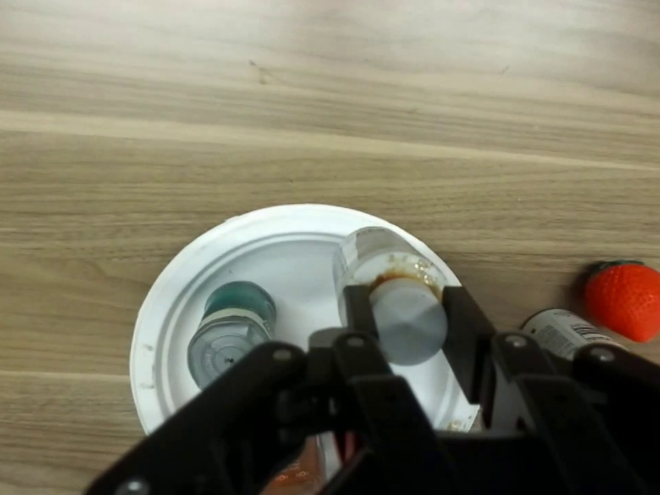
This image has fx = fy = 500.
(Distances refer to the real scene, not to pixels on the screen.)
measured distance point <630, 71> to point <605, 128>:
0.03 m
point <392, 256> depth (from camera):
0.18 m
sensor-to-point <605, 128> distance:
0.31 m
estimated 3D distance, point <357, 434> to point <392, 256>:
0.10 m
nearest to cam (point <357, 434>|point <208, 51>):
point <357, 434>
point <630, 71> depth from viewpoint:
0.30 m
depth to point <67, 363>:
0.32 m
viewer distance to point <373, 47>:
0.29 m
